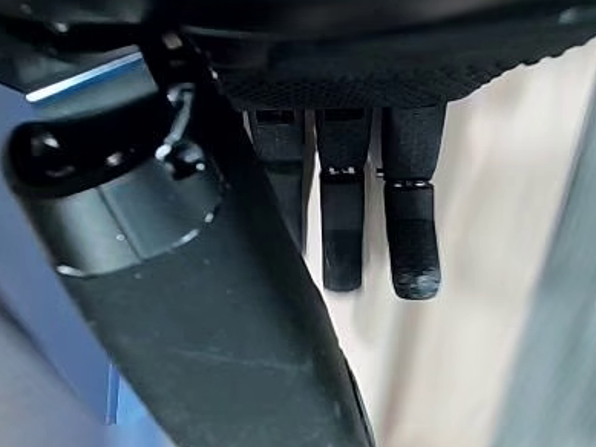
Camera distance of the surface at (287, 397)? (Unit: millimeters) Roughly is fine.
Answer: 65
Please determine whether the surface at (481, 244) is closer to the camera than the surface at (294, 351). Answer yes or no.
Answer: no
From this vantage point, how far off is the surface at (164, 418)? (Unit: millimeters) Roughly is fine.
Answer: 63
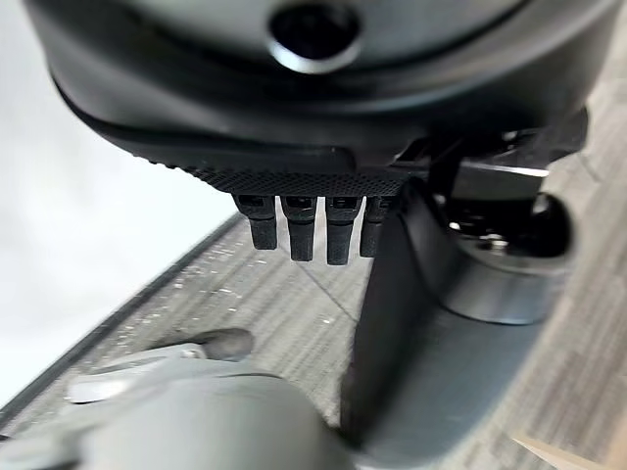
Camera distance of the surface at (27, 402)? (Unit: millimeters) Roughly is fine.
Answer: 460
Please determine whether the surface at (276, 447) is closer to the camera than the surface at (507, 447). Answer yes or no.
Answer: yes
From this vantage point, how far off is the surface at (408, 398)? (Unit: millimeters) Roughly is fine.
Answer: 68
